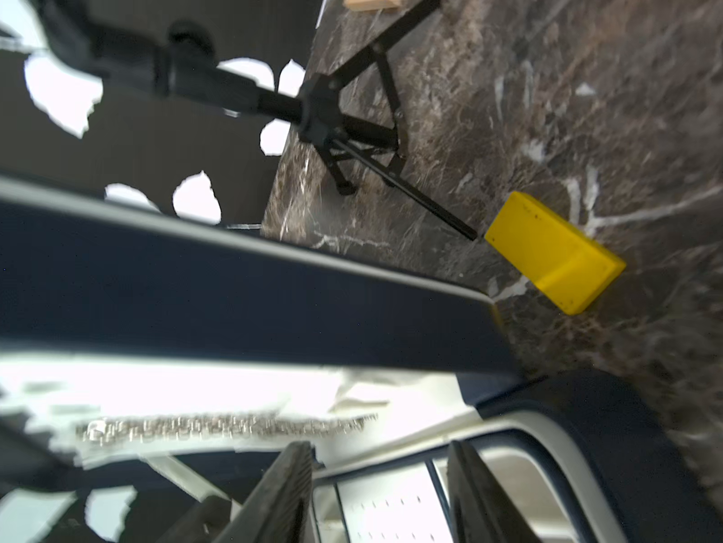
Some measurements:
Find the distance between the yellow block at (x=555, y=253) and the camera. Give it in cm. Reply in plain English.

The yellow block at (x=555, y=253) sits about 14.2 centimeters away.

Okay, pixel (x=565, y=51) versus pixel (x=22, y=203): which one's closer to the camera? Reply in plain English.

Pixel (x=22, y=203), by the look of it.

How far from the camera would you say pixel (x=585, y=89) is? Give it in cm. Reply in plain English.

Close to 14.2 centimeters.

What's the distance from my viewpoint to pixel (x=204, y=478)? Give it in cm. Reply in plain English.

That's 22.5 centimeters.

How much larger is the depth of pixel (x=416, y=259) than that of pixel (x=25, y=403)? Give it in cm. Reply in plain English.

The gap is 12.2 centimeters.

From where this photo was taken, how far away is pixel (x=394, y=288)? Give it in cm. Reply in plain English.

I'd say 8.5 centimeters.

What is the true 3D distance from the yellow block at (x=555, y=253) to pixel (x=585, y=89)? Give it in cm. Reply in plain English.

Just about 7.4 centimeters.

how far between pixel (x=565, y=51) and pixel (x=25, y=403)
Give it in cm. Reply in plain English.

Somewhere around 27.1 centimeters.

